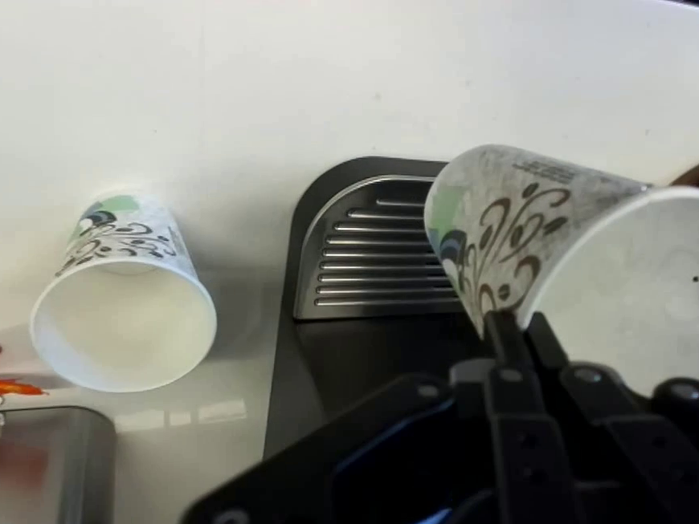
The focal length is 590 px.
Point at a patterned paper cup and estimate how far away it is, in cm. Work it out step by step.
Pixel: (124, 310)
Endpoints: (90, 388), (175, 224)
Size in the image = √((175 − 90)² + (388 − 224)²) = 185 px
Real size ≈ 10.9 cm
Distance = focal length × real size ÷ size in the image = 590 × 10.9 ÷ 185 = 34.8 cm
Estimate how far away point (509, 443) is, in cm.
9.6
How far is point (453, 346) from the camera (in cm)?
45.6
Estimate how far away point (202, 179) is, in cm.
40.0
